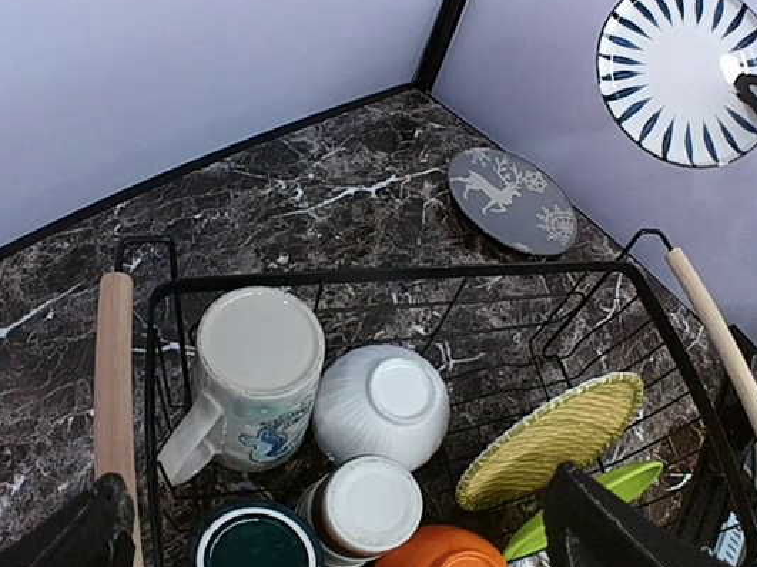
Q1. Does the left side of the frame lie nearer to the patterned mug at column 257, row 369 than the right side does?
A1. yes

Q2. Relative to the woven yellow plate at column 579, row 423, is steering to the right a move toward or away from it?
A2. toward

